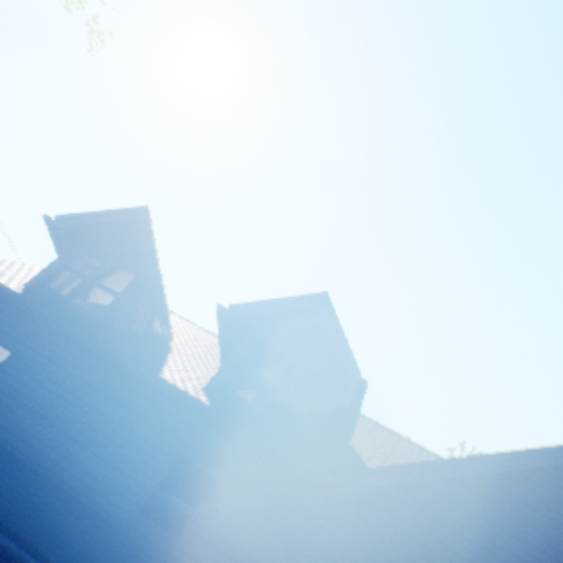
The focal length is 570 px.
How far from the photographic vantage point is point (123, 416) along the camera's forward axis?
1060cm

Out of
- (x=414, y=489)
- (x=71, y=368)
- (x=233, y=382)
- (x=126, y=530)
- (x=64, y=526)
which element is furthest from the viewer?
(x=233, y=382)

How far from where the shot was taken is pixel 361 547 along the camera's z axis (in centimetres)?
919

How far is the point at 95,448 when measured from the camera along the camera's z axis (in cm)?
1016

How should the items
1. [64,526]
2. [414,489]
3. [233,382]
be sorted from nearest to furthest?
[64,526]
[414,489]
[233,382]

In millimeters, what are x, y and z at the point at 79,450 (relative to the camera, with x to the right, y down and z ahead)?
(-3623, 3074, 10162)

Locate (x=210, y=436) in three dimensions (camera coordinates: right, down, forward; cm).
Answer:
(-131, 290, 1043)

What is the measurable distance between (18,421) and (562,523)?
9.84 metres

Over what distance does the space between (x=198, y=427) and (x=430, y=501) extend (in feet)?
14.4

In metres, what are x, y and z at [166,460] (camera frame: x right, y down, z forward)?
(-2.05, 3.25, 10.08)

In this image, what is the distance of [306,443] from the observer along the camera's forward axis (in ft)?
36.1

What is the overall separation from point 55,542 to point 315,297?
6645mm

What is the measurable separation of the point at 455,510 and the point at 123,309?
319 inches

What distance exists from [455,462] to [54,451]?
23.3 feet

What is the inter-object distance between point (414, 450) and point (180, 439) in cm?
739

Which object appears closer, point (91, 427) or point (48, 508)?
point (48, 508)

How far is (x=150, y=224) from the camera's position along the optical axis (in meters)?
13.6

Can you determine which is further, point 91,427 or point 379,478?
point 91,427

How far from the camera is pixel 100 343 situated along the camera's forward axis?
36.7ft

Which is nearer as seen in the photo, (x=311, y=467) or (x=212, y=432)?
(x=311, y=467)

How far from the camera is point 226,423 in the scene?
33.4ft

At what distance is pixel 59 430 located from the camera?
34.1 feet

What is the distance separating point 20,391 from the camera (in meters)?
10.9
